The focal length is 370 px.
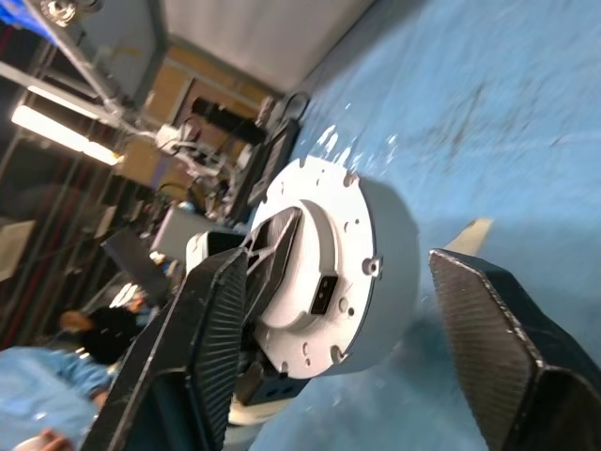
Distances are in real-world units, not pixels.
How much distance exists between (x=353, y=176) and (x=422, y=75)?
0.868ft

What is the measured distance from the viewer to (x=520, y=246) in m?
0.17

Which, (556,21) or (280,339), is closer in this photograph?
(280,339)

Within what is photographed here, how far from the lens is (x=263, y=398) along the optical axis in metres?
0.17

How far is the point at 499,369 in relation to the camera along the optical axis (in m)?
0.07

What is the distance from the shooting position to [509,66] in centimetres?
23.5

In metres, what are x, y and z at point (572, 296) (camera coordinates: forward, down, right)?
(0.146, 0.027, 0.108)

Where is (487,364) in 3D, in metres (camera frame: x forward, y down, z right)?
(0.074, 0.027, 0.038)

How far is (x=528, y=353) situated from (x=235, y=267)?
62mm

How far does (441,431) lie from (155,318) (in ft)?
0.52

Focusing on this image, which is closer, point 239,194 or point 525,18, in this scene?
point 525,18

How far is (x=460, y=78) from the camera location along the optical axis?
0.28 m

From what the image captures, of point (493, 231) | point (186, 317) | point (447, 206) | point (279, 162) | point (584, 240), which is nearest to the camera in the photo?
point (186, 317)

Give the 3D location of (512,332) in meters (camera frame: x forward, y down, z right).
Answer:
(0.066, 0.019, 0.038)

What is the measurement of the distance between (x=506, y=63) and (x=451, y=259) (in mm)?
209

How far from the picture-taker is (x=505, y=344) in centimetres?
6.8

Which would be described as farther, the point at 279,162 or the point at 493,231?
the point at 279,162

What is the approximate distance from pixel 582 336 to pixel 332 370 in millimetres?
94

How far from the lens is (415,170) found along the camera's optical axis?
28.7cm

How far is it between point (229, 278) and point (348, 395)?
19.9cm

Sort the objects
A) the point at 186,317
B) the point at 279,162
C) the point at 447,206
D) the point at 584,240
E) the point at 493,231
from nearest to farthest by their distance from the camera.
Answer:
the point at 186,317
the point at 584,240
the point at 493,231
the point at 447,206
the point at 279,162

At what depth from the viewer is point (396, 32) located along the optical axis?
1.600 feet

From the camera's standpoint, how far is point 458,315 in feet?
0.29
